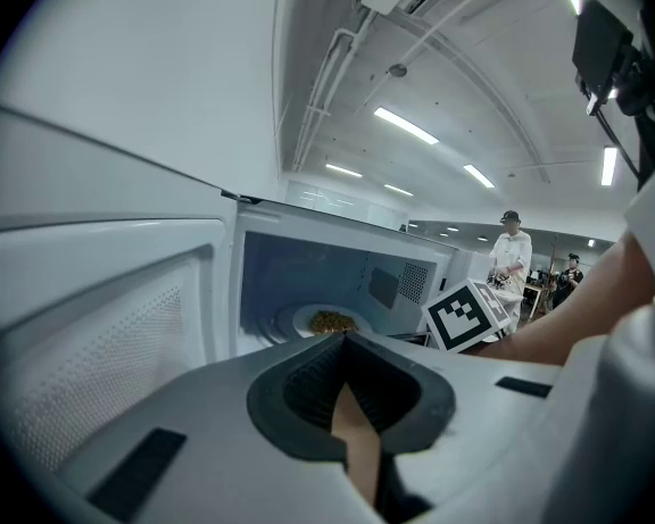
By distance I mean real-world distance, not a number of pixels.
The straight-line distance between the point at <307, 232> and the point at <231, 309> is 0.4 feet.
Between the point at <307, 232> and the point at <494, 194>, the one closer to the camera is the point at <307, 232>.
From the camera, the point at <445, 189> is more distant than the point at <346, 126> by 4.8 feet.
